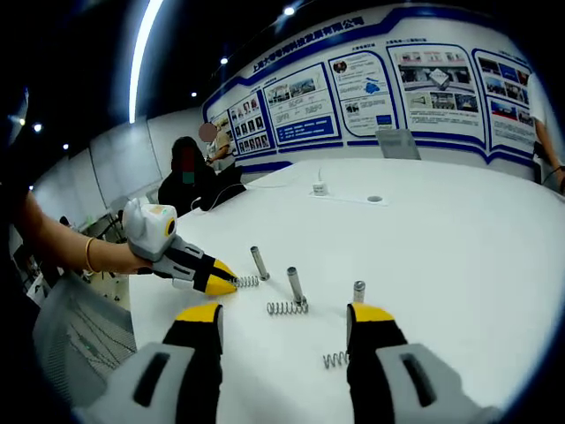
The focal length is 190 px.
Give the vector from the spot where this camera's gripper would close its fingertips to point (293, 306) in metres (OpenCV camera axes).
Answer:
(0.006, 0.052, 0.098)

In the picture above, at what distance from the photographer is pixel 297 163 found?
3.985 ft

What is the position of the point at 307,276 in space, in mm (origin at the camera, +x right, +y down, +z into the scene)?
(33, 88, 269)

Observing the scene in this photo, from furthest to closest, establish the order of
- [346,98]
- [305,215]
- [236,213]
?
[346,98] → [236,213] → [305,215]

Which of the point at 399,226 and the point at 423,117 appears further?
the point at 423,117

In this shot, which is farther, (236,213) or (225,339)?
(236,213)

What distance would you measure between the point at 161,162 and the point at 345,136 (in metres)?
4.12

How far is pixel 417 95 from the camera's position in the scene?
4.037 ft

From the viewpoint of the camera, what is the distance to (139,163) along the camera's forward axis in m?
3.25

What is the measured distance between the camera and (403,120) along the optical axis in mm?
1503

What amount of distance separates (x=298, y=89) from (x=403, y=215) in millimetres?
2545

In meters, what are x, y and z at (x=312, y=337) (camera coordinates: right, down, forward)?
(0.029, 0.132, 0.174)

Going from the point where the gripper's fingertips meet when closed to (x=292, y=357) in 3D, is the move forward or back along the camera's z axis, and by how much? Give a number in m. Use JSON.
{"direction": "forward", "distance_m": 0.030}

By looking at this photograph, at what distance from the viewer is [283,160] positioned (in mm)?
3072

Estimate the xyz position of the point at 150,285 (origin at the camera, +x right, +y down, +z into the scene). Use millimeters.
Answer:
(-300, 149, 311)

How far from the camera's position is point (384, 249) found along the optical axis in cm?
27.7

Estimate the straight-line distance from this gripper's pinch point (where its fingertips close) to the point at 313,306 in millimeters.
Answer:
107

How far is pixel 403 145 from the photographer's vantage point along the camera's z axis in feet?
3.82

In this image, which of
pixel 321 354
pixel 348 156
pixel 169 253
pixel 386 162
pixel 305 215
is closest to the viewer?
pixel 321 354

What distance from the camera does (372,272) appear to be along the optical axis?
23.9cm

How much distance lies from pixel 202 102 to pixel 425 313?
17.855 feet

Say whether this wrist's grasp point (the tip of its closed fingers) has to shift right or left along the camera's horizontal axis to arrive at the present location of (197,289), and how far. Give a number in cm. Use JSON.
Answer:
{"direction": "left", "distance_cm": 13.3}

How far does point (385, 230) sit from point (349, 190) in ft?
0.85

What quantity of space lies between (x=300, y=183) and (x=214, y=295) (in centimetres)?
57.9

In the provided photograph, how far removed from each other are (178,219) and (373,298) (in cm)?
77.1

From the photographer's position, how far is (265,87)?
2458mm

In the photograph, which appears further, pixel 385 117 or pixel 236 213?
pixel 385 117
